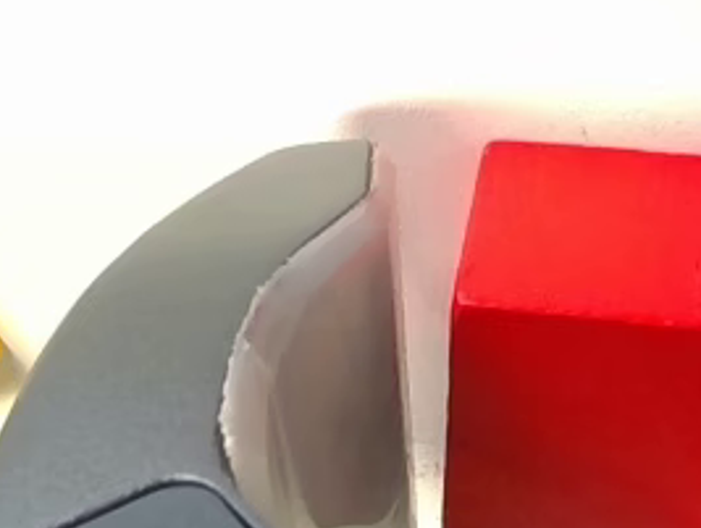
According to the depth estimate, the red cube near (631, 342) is 111 mm from the camera.
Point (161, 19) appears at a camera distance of 147 mm.
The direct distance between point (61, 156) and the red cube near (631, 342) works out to 95 mm.
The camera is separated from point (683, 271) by 117 mm.
